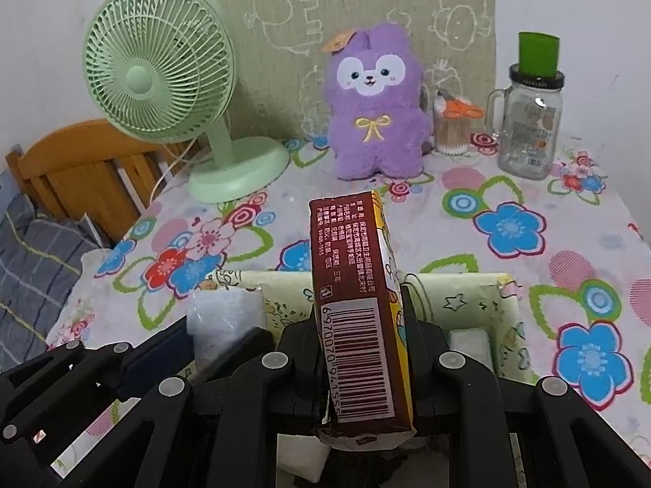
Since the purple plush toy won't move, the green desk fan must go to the right in the image to meet it.
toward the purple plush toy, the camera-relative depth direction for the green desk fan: farther
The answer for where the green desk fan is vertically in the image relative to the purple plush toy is up.
